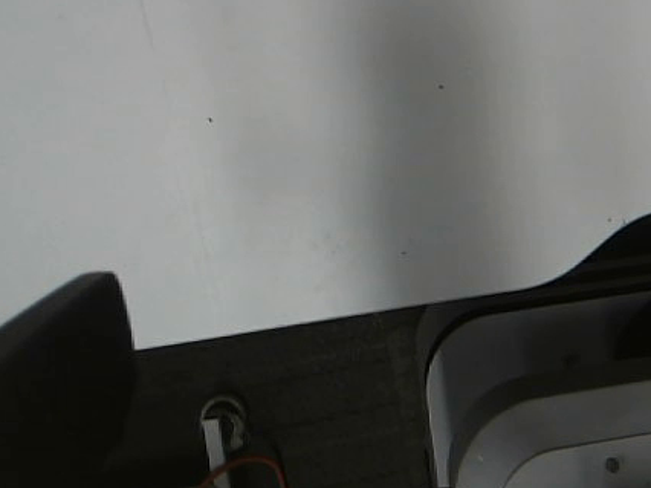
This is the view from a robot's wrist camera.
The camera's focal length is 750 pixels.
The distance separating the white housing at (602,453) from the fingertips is 44 centimetres.
